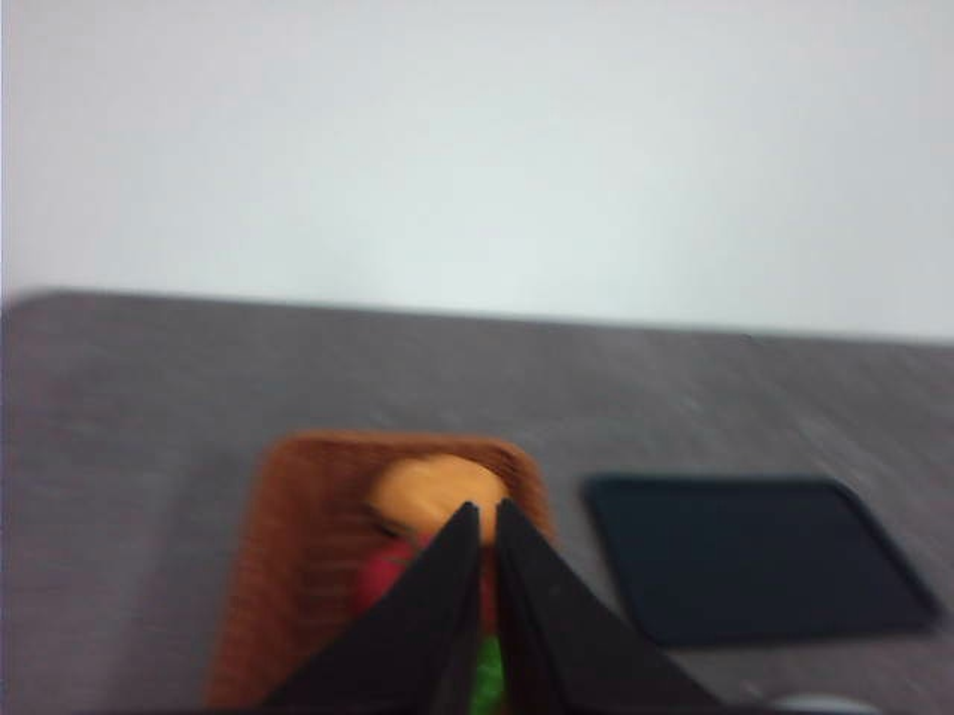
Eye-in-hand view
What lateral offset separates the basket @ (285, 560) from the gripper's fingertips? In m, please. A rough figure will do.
Left by 0.13 m.
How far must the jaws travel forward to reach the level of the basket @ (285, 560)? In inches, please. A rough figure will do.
10 in.
